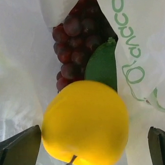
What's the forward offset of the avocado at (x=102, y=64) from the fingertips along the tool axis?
around 3.1 inches
